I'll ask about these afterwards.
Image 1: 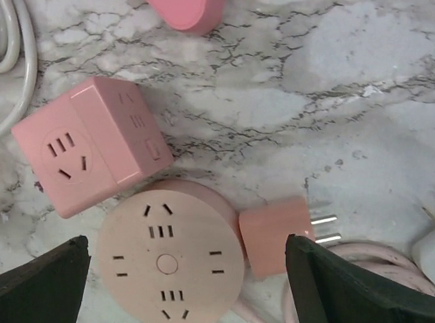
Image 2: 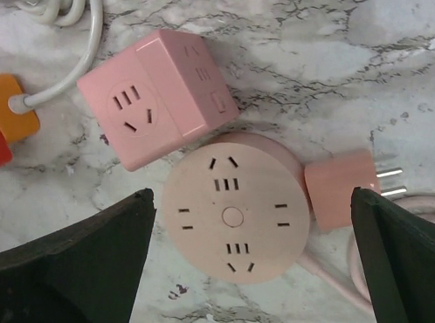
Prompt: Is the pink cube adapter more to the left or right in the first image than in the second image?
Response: Left

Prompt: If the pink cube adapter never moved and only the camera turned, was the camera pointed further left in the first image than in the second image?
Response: No

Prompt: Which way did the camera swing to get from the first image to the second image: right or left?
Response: Left

